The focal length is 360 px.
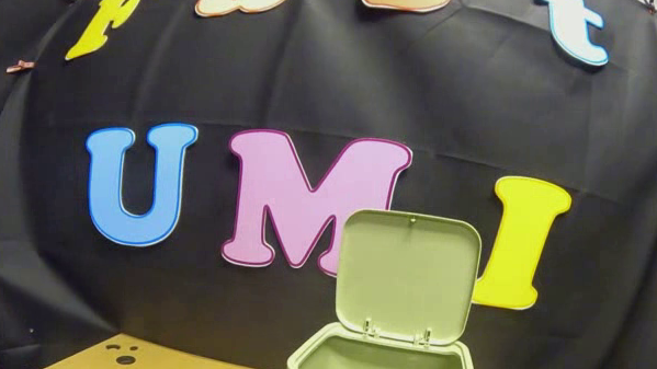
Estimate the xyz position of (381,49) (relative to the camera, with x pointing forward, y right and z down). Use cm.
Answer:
(65.2, 8.9, -31.1)

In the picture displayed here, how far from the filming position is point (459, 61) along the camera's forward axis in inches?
24.52

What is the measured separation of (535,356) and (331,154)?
0.66 metres

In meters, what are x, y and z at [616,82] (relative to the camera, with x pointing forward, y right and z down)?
(0.560, 0.598, -0.316)

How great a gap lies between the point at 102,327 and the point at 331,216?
2.625ft

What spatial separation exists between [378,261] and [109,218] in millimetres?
619

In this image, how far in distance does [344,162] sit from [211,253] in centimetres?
34.9

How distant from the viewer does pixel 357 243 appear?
484mm

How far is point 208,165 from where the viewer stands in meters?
0.69

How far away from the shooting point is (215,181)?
27.32 inches

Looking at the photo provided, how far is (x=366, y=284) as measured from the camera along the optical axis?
0.48m

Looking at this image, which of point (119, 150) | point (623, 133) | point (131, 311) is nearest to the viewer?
point (623, 133)

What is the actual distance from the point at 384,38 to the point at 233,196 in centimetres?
46.2

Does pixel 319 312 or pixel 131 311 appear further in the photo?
pixel 131 311

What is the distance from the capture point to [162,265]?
2.385ft

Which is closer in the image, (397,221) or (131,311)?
(397,221)

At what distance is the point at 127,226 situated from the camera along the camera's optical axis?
2.296 feet

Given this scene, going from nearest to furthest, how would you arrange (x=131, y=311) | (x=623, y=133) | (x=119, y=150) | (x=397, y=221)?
1. (x=397, y=221)
2. (x=623, y=133)
3. (x=119, y=150)
4. (x=131, y=311)

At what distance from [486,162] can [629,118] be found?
0.38m

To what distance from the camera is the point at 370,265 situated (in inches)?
18.78

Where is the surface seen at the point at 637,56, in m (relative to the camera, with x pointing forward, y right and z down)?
(0.550, 0.685, -0.431)

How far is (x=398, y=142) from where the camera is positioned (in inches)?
25.08
